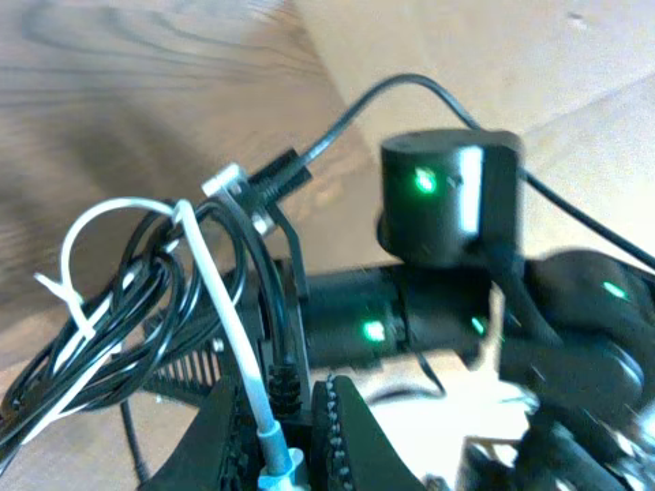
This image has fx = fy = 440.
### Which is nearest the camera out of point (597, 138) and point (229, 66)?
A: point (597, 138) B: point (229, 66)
B

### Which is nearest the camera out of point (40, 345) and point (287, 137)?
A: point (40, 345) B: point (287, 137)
A

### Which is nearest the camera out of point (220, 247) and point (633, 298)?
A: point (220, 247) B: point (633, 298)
B

